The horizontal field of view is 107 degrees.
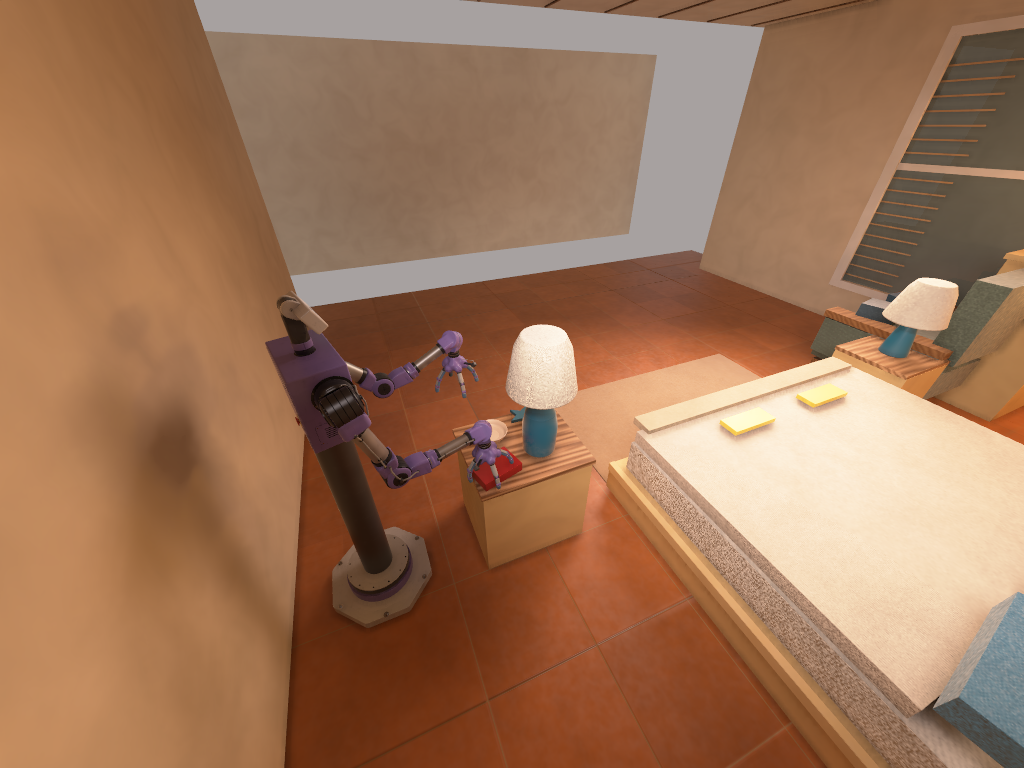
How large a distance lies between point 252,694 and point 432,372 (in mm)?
2724

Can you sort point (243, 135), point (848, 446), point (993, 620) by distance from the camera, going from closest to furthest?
point (993, 620), point (848, 446), point (243, 135)

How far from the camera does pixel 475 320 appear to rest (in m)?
4.78

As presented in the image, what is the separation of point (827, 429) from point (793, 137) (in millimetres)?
4349

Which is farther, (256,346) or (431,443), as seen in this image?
(431,443)

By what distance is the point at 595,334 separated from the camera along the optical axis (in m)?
4.43

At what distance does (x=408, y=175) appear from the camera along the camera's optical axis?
6.16m

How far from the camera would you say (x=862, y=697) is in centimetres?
133.6

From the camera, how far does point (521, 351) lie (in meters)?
1.57

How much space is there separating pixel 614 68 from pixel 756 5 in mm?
3188

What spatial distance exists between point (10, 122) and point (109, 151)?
450 millimetres

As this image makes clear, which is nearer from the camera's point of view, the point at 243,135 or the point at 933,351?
the point at 933,351

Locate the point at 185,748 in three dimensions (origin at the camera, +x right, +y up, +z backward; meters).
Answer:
(-0.858, -0.957, -0.993)

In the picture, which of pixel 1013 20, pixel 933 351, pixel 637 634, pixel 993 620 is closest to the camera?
pixel 993 620

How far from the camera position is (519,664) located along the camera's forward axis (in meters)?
1.74

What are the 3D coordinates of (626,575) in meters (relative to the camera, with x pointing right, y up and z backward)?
(0.630, -1.053, -2.078)

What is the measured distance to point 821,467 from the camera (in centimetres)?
202.1

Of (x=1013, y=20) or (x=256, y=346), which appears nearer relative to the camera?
(x=256, y=346)

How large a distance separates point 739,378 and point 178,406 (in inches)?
160.22

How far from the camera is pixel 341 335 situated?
447.7 cm

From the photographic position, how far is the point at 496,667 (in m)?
1.73

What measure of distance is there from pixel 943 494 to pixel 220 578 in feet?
10.56

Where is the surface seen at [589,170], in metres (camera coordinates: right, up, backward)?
(1.489, 4.103, -7.262)
